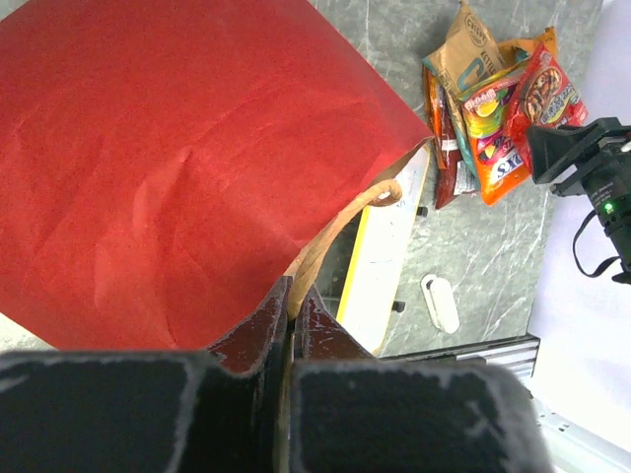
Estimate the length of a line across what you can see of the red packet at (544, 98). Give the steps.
Physical size ≈ 9.7 cm
Edges: (507, 134), (567, 78)
Size in pixels = √((567 - 507)² + (134 - 78)²) = 82 px
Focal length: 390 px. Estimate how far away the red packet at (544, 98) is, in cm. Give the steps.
Depth = focal length × physical size / size in pixels = 390 × 9.7 / 82 = 46.1 cm
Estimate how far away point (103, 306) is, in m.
0.20
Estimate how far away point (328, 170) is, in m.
0.17
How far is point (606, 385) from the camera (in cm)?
74.1
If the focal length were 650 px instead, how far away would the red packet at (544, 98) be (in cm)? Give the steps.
Depth = focal length × physical size / size in pixels = 650 × 9.7 / 82 = 76.9 cm
